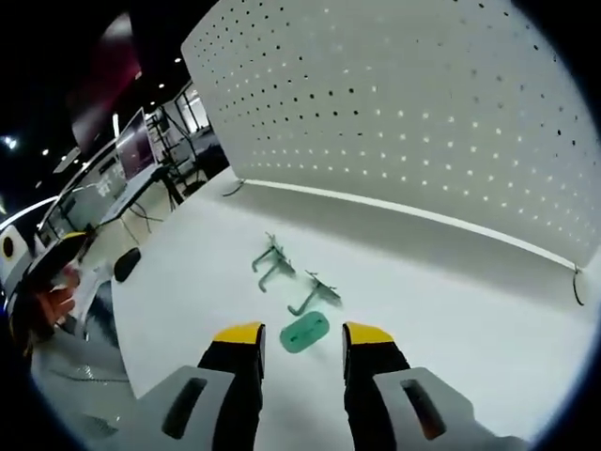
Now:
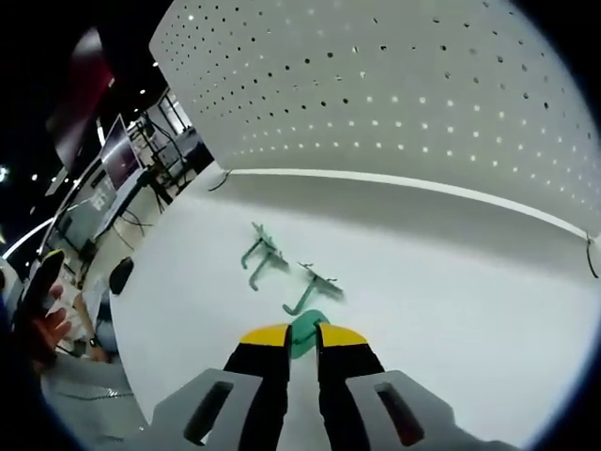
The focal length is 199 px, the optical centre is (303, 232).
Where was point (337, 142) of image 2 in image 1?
[348, 168]
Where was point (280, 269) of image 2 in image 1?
[287, 275]
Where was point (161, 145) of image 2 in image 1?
[173, 141]
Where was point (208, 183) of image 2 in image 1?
[221, 189]
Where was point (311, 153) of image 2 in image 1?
[323, 175]
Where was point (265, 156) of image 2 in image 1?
[280, 171]
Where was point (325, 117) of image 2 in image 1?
[340, 145]
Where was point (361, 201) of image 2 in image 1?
[363, 223]
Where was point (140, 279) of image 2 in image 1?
[146, 271]
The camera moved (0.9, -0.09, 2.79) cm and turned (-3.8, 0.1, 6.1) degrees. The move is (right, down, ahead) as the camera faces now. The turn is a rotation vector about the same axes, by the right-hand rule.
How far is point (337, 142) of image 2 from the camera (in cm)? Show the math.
Same point in image 1: (348, 168)
Lens distortion: too large to triangulate
Depth by eye ≈ 21.0 cm
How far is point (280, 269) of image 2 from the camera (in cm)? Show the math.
Same point in image 1: (287, 275)
Lens distortion: small
With the camera's turn undone = (287, 275) rotated by (3.8, -0.1, -6.1) degrees = (291, 263)
Parallax in x = 291 - 280 = 11 px
Pixels from centre = 291 - 303 = -12 px
Depth = (focal length × move right - pixels from centre × move ahead) / parallax = (199 × 0.9 - (-12) × 2.79) / 11 = (179.1 - (-33.48)) / 11 = 212.58 / 11 = 19.3 cm
